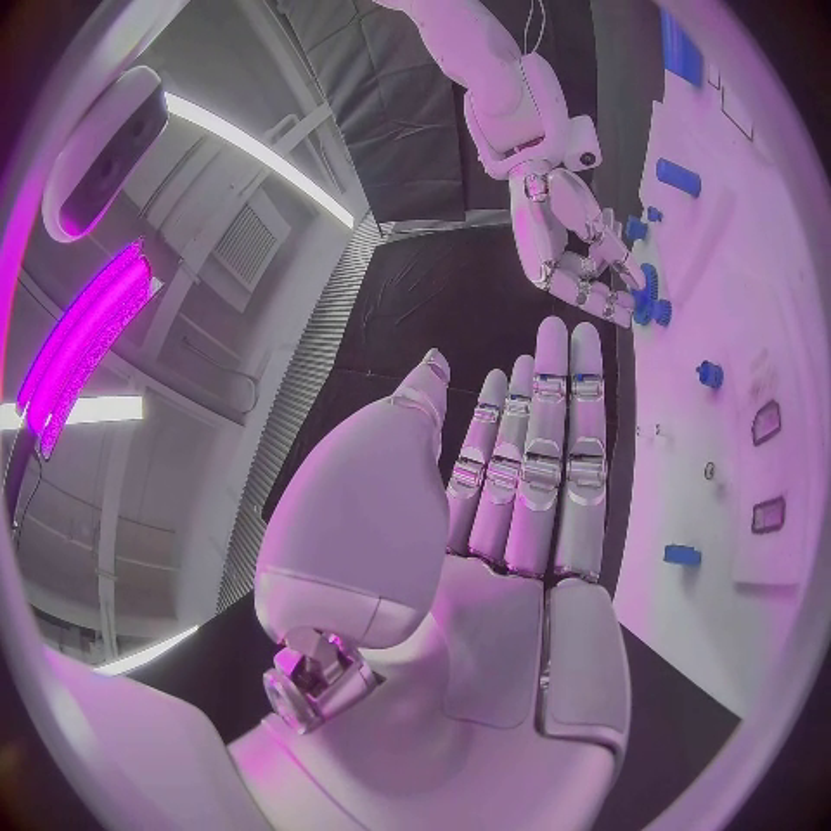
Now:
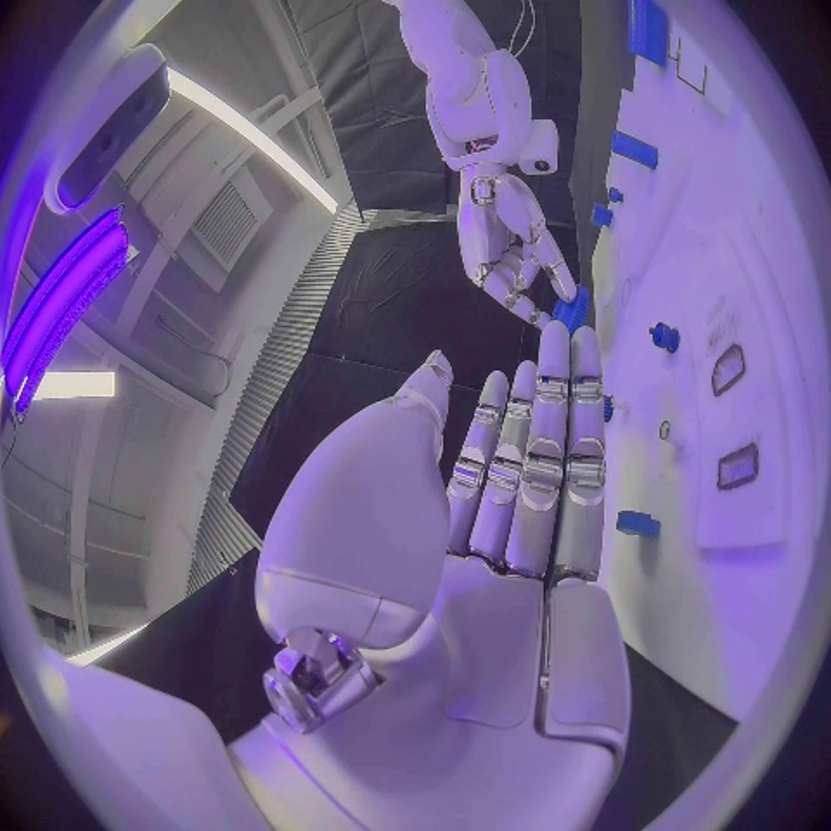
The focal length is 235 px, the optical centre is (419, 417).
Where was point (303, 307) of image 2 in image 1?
[327, 323]
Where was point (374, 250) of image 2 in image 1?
[395, 262]
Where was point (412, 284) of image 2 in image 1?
[437, 295]
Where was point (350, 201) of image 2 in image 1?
[367, 215]
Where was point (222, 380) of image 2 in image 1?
[250, 397]
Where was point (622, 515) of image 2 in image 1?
[669, 548]
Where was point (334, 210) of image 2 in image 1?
[352, 224]
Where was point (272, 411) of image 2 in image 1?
[301, 427]
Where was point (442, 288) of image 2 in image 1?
[467, 297]
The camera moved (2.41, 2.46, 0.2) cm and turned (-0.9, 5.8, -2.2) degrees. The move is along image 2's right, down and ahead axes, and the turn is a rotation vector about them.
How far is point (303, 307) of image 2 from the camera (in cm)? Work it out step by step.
In image 1: (327, 323)
Lens distortion: too large to triangulate
Depth by eye ~ 132.0 cm
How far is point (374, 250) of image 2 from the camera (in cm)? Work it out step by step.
In image 1: (395, 262)
Lens distortion: too large to triangulate
Depth by eye ~ 116.8 cm
